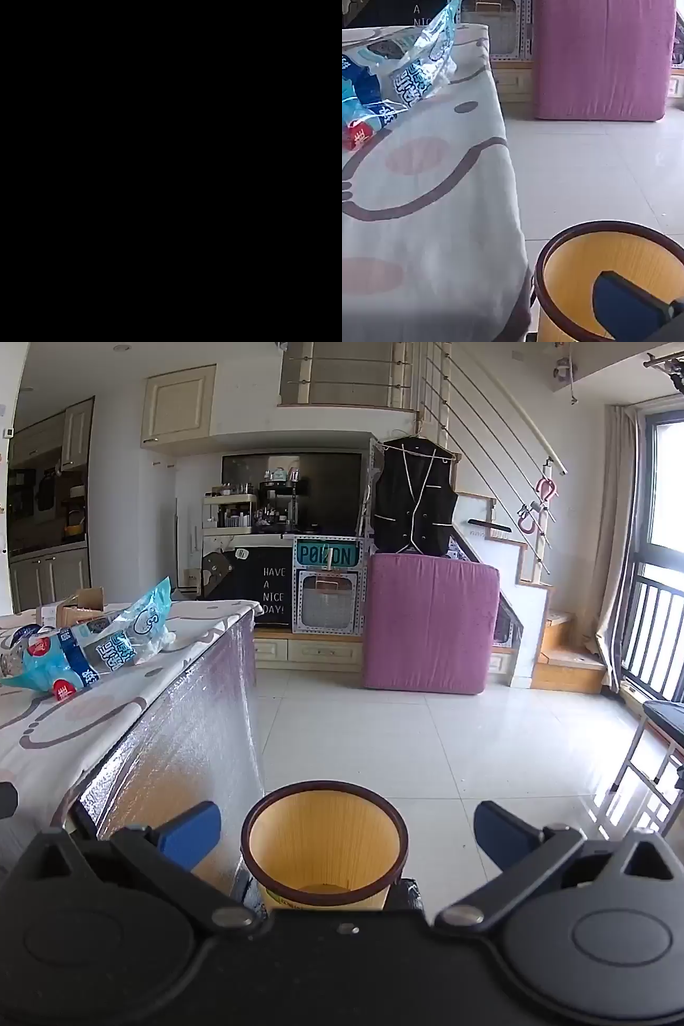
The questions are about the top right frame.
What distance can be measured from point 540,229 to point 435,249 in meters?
1.250

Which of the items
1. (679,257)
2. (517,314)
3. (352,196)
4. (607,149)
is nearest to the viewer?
(517,314)

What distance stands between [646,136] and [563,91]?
0.476 metres

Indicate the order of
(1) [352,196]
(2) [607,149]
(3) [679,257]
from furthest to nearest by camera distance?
(2) [607,149] → (3) [679,257] → (1) [352,196]

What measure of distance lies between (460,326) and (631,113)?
2.163 metres

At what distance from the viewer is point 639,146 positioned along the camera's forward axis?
203.7 centimetres

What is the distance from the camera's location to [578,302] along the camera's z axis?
2.358 feet

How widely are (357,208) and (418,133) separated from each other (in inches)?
4.68

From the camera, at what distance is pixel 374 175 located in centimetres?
30.9

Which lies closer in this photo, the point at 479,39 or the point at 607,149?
the point at 479,39

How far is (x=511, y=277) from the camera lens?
0.223 metres

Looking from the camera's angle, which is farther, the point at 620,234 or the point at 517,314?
the point at 620,234

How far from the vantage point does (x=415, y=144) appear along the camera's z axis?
1.165 feet

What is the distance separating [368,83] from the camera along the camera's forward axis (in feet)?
1.147

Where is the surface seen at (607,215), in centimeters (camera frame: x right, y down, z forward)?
(34.8, 16.1, 156.1)

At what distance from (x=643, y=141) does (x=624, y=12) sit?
640mm

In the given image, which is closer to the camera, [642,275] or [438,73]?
[438,73]

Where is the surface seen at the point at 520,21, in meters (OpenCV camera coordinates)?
(0.052, -0.766, 2.164)

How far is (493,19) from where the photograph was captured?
2.148m

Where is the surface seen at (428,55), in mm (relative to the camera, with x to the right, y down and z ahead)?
(-80, -112, 405)

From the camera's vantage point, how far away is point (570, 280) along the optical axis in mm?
691

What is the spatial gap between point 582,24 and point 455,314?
77.95 inches

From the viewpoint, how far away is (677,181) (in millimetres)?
1788
